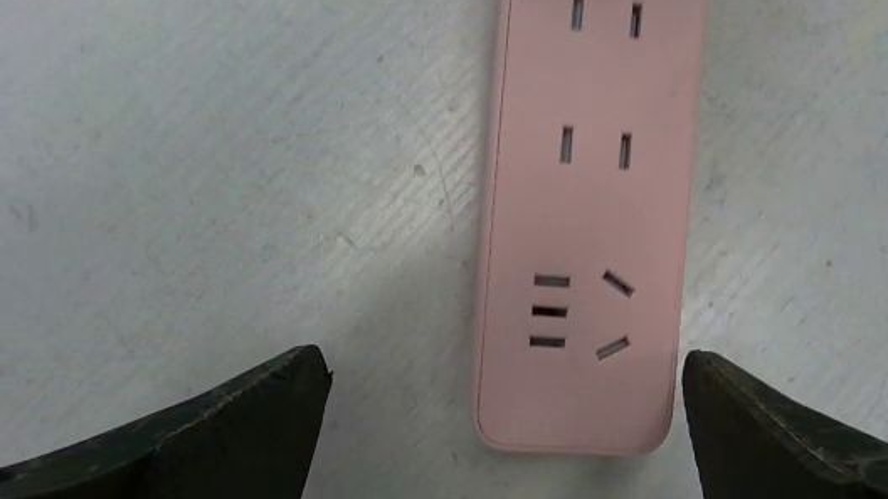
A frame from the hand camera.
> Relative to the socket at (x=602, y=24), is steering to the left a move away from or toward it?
away from
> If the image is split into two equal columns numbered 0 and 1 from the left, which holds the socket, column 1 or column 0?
column 1
